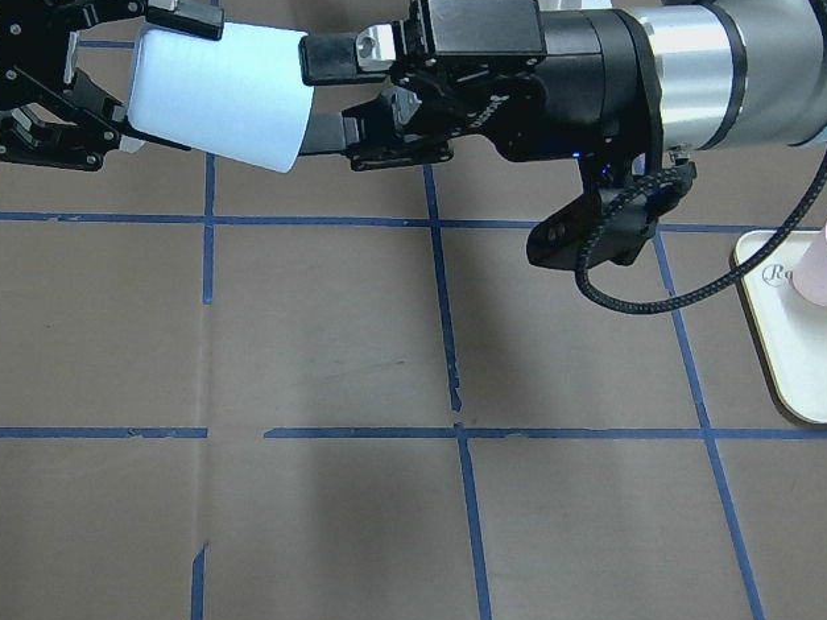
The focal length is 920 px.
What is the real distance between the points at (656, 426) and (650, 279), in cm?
17.0
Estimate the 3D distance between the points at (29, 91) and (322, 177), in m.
0.564
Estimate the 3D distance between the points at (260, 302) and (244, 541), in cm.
24.1
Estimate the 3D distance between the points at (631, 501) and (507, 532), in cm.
12.2
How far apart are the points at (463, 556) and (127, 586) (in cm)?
29.3
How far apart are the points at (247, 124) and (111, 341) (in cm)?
48.2
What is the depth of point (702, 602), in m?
0.797
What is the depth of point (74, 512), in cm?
80.8
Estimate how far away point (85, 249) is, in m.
0.943
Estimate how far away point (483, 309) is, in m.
0.936
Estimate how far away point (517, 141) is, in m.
0.457
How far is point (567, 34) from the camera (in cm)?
43.8
